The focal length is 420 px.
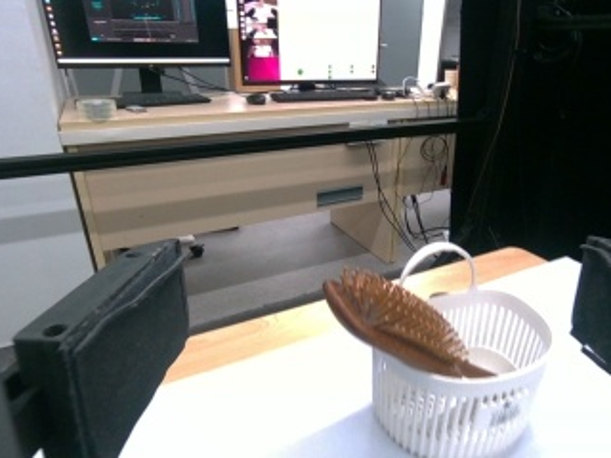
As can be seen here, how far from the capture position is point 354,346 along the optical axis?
489 millimetres

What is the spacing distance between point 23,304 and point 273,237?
1132 millimetres

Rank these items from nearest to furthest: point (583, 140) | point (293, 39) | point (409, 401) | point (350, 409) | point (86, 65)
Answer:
1. point (409, 401)
2. point (350, 409)
3. point (583, 140)
4. point (86, 65)
5. point (293, 39)

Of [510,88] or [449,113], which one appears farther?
[449,113]

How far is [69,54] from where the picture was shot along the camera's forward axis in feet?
4.913

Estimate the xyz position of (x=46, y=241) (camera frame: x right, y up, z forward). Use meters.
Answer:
(-0.771, -0.038, 1.291)

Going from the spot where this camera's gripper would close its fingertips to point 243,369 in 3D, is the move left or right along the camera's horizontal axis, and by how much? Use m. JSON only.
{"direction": "left", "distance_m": 0.085}

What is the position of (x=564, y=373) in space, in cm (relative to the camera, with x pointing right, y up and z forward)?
(28.4, -15.9, 43.3)

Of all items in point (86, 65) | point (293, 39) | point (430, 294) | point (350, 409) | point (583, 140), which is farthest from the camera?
point (293, 39)

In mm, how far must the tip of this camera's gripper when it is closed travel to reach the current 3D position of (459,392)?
242

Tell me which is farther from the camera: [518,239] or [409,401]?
[518,239]

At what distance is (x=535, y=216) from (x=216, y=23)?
146.6 centimetres

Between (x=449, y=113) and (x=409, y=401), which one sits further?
(x=449, y=113)

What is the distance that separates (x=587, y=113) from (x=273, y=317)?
1.357m

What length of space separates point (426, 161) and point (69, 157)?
53.74 inches

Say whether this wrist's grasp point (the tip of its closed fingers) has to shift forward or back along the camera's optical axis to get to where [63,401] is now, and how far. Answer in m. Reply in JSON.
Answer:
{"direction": "back", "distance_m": 0.052}

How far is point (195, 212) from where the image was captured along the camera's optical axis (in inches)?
58.35

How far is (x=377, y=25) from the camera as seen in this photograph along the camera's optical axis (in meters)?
1.776

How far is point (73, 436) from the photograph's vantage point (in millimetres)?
61

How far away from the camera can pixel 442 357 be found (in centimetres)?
30.9

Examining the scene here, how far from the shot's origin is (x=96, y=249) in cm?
137.9

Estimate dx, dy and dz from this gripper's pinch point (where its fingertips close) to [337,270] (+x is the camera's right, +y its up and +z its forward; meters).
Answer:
(0.128, -0.179, 1.765)

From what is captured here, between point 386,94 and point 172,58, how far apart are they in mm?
865

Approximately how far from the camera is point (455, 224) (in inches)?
64.77

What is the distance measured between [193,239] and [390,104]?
1.097 metres

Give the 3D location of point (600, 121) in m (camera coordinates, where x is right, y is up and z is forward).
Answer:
(0.976, 0.357, 1.295)

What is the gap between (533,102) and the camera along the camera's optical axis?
1.406m
